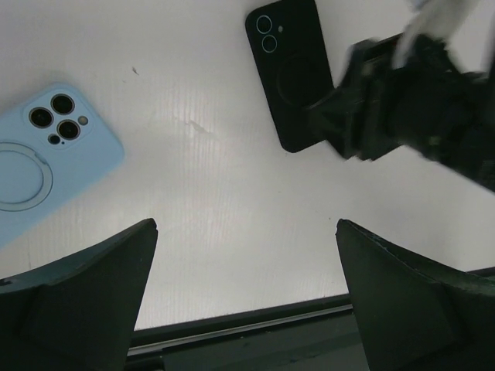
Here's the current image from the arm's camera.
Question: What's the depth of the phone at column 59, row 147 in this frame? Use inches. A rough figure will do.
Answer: 10 inches

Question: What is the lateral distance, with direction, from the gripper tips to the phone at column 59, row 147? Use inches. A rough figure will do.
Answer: Left by 6 inches

